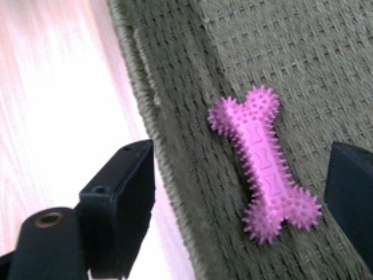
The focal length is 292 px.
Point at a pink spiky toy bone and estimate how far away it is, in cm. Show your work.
Location: (263, 165)
Edges: (241, 102), (284, 222)
Size in the image = sqrt((284 - 241)^2 + (222 - 102)^2) = 127 px
Real size ≈ 9.7 cm
Distance from the camera = focal length * real size / size in the image = 292 * 9.7 / 127 = 22.3 cm
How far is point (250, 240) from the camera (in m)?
0.236
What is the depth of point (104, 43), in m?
0.295
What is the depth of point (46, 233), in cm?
6.1
